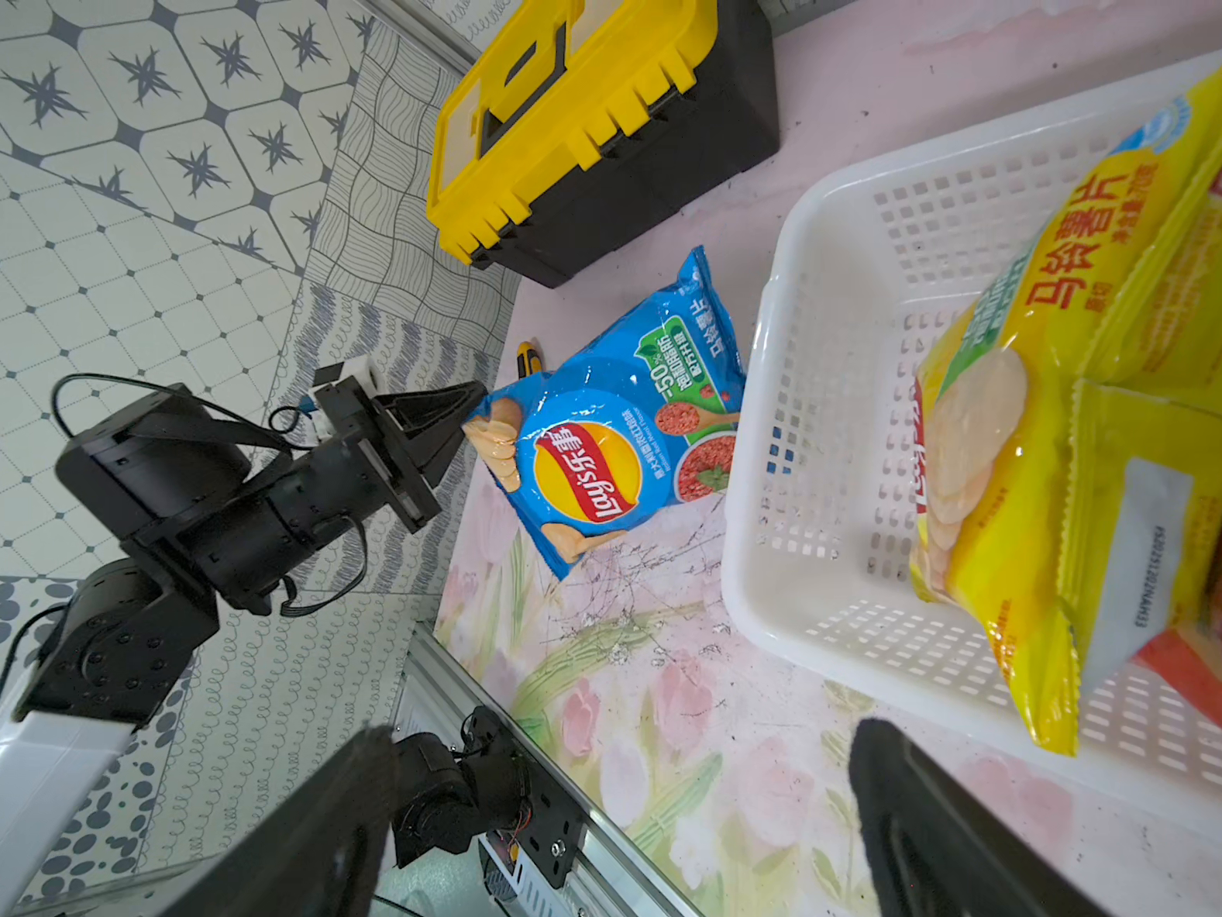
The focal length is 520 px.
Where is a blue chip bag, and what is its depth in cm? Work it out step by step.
Position in the image: (601, 440)
Endpoints: (508, 496), (737, 351)
Apparent size = √((737 - 508)² + (496 - 351)²) = 271 px
Physical size ≈ 19.9 cm
Distance from the camera = focal length · physical size / apparent size = 520 · 19.9 / 271 = 38.2 cm
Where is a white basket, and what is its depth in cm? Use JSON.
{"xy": [896, 240], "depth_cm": 33.2}
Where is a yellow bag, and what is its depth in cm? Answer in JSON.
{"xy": [1086, 389], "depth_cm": 14.4}
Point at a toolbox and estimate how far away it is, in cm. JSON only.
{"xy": [611, 108], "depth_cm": 41.0}
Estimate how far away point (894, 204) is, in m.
0.307
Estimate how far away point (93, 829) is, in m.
0.570
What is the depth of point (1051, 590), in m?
0.143
